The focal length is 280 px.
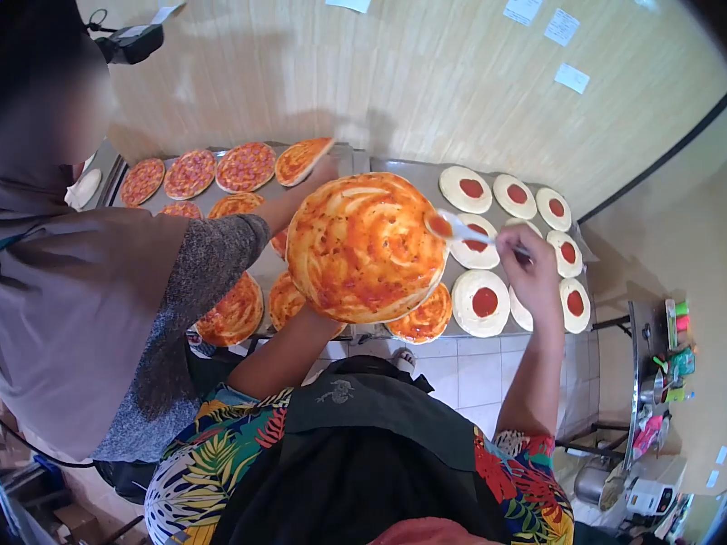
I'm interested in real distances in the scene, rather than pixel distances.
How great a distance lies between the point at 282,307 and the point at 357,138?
599 millimetres

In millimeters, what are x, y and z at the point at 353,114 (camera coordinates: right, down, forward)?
(-31, -485, 757)

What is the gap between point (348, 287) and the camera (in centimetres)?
34.0

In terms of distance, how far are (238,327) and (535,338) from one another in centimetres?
60.4

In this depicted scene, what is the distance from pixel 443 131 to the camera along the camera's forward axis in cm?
81.2

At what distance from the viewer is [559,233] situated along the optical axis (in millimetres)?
904

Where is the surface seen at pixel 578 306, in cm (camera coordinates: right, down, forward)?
(80.1, 11.3, 80.6)

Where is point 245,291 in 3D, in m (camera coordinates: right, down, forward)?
(-0.292, 0.043, 0.646)

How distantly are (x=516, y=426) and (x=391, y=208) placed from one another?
354mm

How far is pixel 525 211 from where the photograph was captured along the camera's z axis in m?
0.899

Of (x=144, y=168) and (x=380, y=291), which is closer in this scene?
(x=380, y=291)

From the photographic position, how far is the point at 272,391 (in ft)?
1.047

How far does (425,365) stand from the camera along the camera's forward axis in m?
1.394

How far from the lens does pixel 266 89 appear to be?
63.2 cm

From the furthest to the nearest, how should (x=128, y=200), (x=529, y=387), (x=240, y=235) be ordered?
1. (x=128, y=200)
2. (x=240, y=235)
3. (x=529, y=387)

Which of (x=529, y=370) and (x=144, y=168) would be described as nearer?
(x=529, y=370)

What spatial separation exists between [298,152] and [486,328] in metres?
0.771

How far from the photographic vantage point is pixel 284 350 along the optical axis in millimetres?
340

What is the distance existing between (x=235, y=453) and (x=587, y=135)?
1.229 m

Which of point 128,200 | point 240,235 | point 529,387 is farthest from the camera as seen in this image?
point 128,200

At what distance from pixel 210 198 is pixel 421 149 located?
0.718 meters

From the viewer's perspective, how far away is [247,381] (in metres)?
0.328
